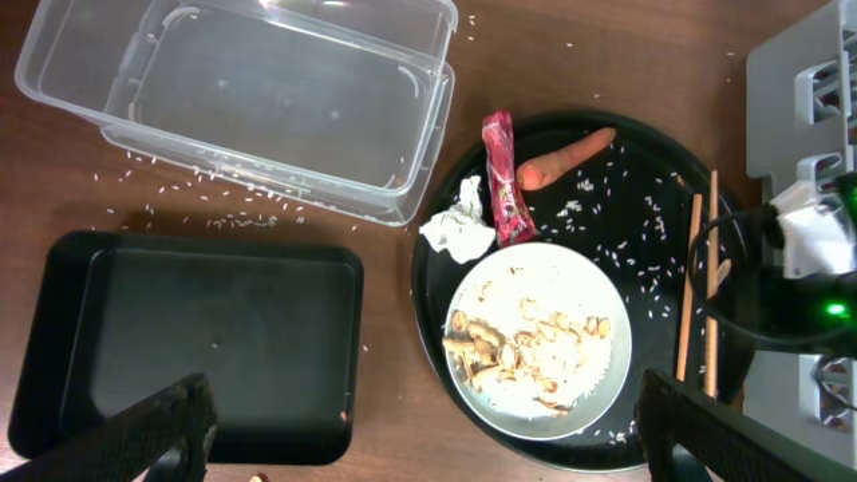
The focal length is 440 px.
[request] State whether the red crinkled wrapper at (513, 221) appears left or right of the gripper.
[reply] Right
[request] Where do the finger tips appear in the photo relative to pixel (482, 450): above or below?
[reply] Above
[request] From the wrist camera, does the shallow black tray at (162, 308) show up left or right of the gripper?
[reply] Left
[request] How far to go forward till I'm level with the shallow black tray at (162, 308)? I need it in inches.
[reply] Around 10.4 in
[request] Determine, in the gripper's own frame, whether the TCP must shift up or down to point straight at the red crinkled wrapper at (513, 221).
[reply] Down
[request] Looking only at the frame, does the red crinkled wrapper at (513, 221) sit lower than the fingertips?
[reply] No
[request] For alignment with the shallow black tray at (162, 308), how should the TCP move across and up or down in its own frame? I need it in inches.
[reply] Left by 9.8 in / down by 6.4 in
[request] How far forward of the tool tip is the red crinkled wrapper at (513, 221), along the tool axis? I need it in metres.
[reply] Around 0.330 m
